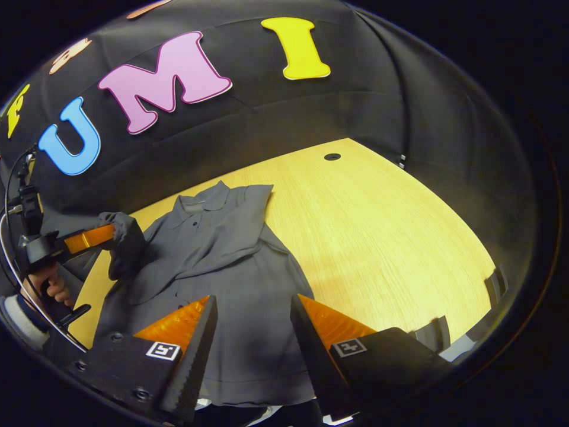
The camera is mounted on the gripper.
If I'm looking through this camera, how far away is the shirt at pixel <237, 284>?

29.5 centimeters

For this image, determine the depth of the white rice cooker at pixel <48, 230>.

I don't see the white rice cooker anywhere in the frame.

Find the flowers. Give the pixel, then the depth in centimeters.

The camera can't see the flowers from here.

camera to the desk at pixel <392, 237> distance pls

30.4 centimeters

